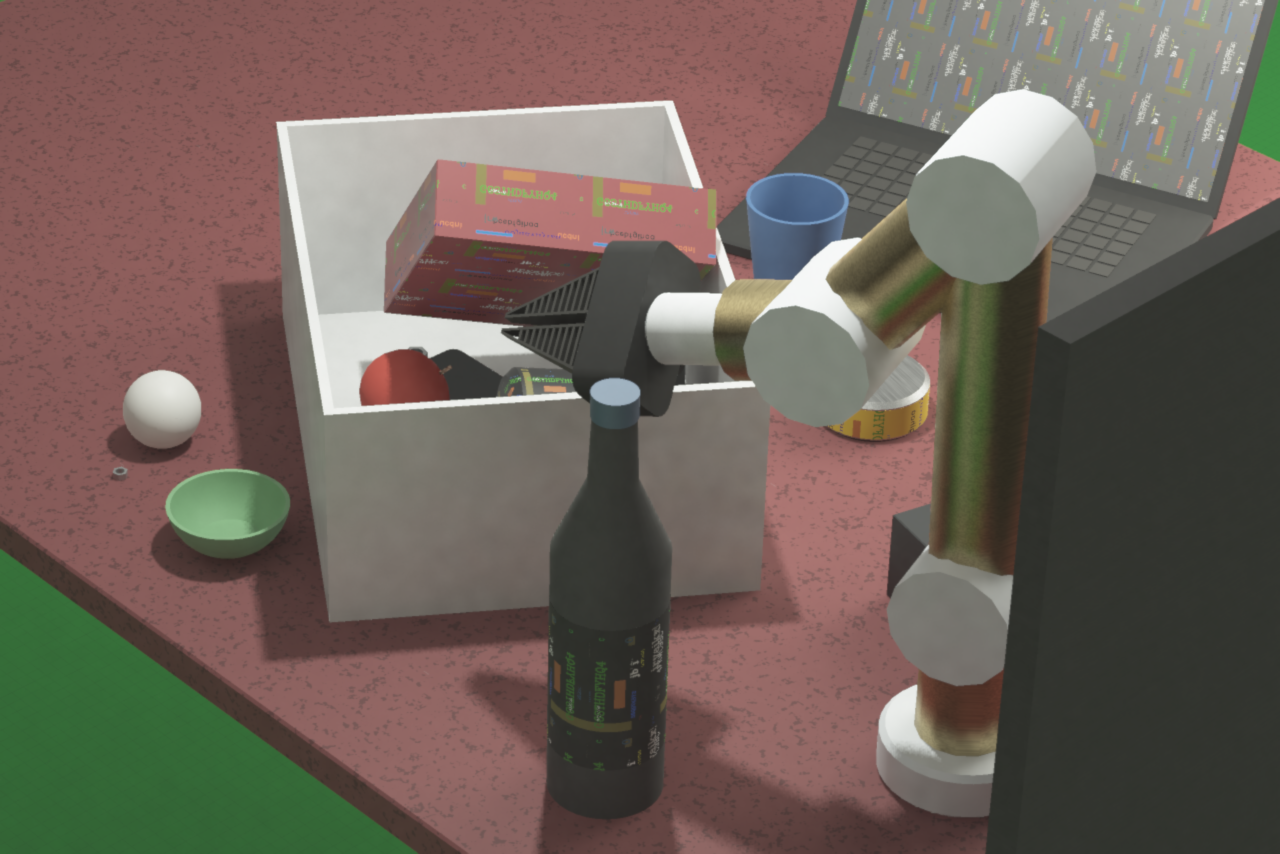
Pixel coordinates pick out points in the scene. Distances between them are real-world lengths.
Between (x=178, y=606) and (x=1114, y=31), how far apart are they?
971 millimetres

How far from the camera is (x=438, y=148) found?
279.1cm

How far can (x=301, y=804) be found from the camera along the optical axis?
12.172 feet

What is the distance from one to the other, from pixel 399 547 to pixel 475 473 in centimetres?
7.6

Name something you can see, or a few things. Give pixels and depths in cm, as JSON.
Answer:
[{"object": "bowl", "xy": [228, 512], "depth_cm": 262.4}, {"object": "box", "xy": [526, 236], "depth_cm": 256.3}]

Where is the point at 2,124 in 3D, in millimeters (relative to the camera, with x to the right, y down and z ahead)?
(-534, -253, 3099)

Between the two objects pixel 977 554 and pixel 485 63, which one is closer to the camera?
pixel 977 554

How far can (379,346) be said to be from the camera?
2820mm

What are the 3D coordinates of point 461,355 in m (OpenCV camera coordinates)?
(-0.135, -0.054, 2.797)

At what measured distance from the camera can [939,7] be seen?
3.091 meters

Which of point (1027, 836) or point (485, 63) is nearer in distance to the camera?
point (1027, 836)

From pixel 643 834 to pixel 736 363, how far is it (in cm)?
31.2

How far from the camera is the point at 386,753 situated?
2.413m

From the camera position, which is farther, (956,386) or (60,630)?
(60,630)

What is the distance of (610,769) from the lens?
7.680 feet

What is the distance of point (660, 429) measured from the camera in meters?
2.486

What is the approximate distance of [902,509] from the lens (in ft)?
8.732

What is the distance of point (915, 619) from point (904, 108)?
2.883 ft
